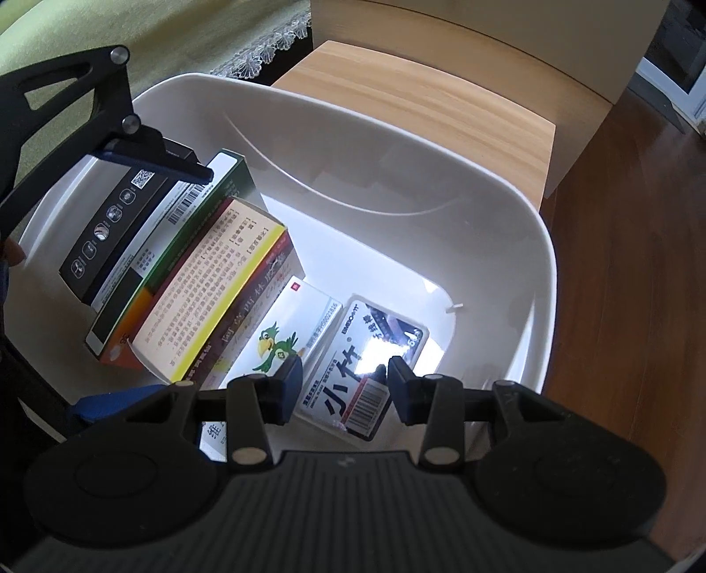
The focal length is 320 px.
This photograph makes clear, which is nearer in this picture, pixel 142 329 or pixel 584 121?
pixel 142 329

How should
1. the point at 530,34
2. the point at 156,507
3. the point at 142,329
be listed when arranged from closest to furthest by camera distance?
the point at 156,507, the point at 142,329, the point at 530,34

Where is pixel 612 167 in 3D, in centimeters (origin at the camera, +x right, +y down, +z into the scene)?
(63.9, -27.0, 55.5)

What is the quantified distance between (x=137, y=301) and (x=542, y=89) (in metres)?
0.404

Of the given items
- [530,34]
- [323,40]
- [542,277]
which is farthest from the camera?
[323,40]

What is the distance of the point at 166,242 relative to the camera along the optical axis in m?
0.152

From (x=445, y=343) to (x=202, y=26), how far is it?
1.571ft

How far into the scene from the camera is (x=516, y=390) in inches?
2.98

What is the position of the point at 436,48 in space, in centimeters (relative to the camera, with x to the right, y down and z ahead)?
(10.3, -26.3, 29.2)

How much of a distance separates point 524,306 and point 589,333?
413 millimetres

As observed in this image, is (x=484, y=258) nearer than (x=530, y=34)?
Yes

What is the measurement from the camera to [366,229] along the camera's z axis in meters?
0.220

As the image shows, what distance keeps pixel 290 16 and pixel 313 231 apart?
50.6 cm

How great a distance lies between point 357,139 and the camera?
0.163 meters

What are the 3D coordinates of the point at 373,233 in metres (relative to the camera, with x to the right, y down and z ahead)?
(0.019, -0.032, 0.219)

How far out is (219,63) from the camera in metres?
0.393

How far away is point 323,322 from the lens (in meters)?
0.195

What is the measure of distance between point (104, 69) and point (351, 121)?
121mm

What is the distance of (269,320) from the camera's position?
7.64 inches

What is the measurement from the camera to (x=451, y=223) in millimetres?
171

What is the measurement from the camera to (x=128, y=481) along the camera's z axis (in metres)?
0.039

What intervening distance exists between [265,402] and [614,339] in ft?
1.836
